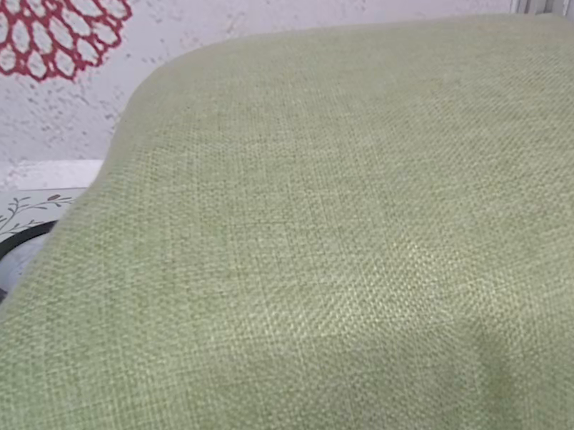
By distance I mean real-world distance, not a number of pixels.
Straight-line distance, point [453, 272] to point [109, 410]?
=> Estimated: 113 mm.
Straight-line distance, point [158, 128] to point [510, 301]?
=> Estimated: 151 mm.
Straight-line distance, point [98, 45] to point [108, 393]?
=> Estimated: 402 mm.
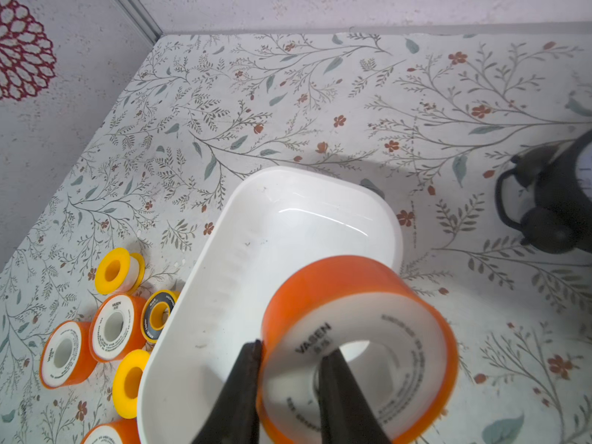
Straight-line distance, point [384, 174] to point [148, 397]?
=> Estimated: 297 mm.
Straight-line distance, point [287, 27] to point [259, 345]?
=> Estimated: 506 mm.
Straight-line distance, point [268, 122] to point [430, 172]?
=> Estimated: 223 mm.
